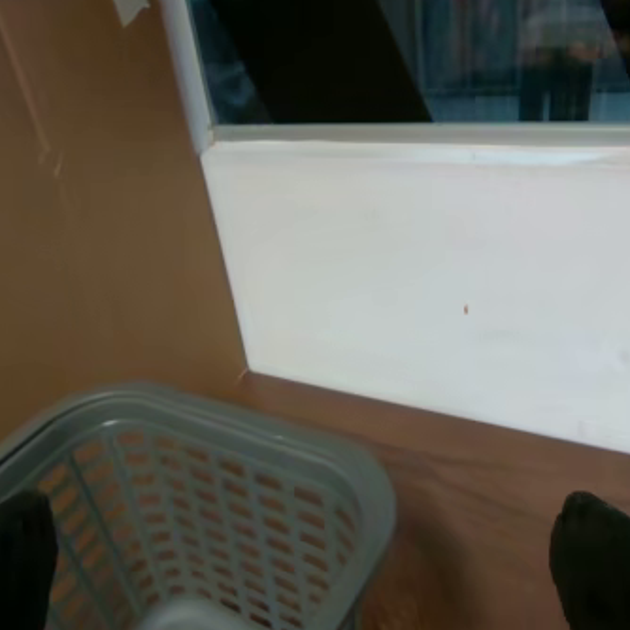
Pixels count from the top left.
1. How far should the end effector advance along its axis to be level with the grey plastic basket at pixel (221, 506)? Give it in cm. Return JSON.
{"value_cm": 30.5}
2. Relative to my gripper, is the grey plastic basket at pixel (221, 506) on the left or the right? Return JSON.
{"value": "left"}
